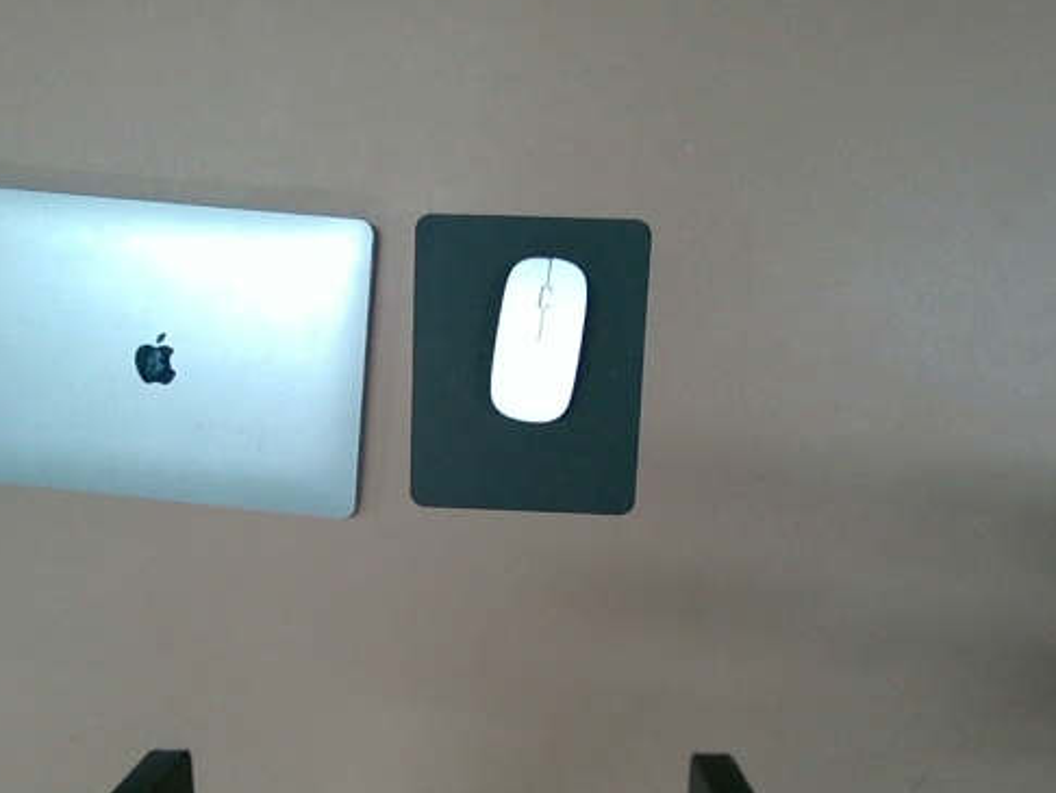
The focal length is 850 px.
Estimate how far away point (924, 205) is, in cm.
57.3
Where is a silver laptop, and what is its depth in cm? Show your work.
Position in the image: (151, 348)
Endpoints: (139, 495), (164, 205)
Span in pixels = √((164 - 139)² + (495 - 205)²) = 291 px
Real span ≈ 21.0 cm
Distance = focal length · real span / span in pixels = 850 · 21.0 / 291 = 61.3 cm
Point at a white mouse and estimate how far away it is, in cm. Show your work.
Position in the image: (546, 290)
Endpoints: (527, 422), (550, 259)
Span in pixels = √((550 - 527)² + (422 - 259)²) = 165 px
Real span ≈ 11.3 cm
Distance = focal length · real span / span in pixels = 850 · 11.3 / 165 = 58.2 cm
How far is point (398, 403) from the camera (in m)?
0.609
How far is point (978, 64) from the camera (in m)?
0.557
